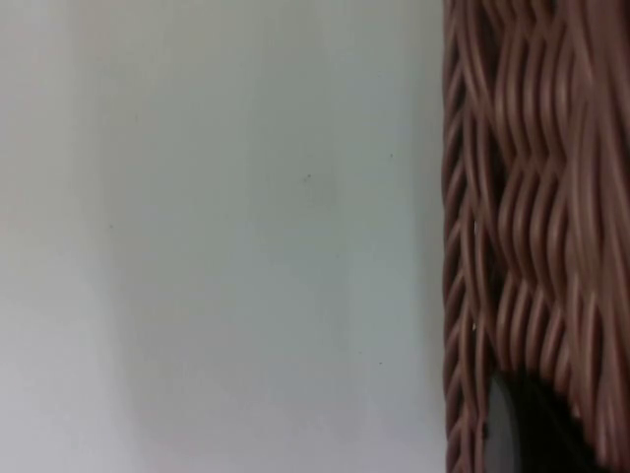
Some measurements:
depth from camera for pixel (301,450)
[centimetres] 26.7
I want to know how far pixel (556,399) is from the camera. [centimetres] 12.6
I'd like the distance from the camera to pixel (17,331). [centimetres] 22.3
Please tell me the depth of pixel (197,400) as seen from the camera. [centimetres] 24.9
